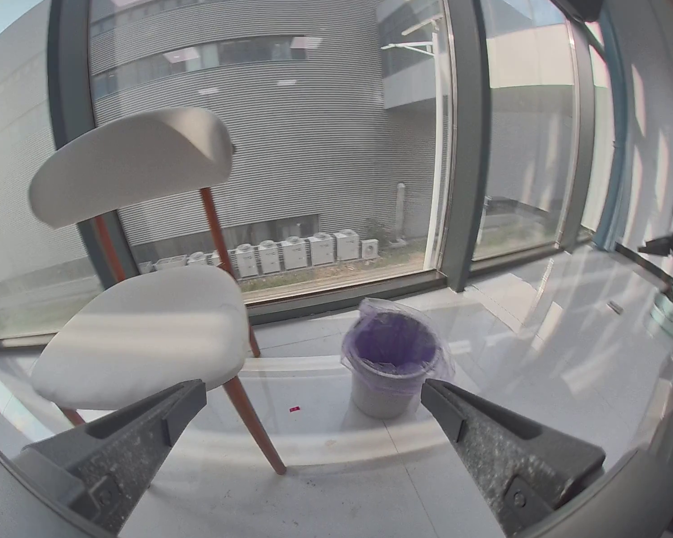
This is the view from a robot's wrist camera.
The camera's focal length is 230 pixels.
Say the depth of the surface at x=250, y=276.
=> Estimated at 96.9 centimetres.
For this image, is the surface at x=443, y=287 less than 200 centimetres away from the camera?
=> yes
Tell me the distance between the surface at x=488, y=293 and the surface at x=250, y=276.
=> It comes to 120.8 centimetres.
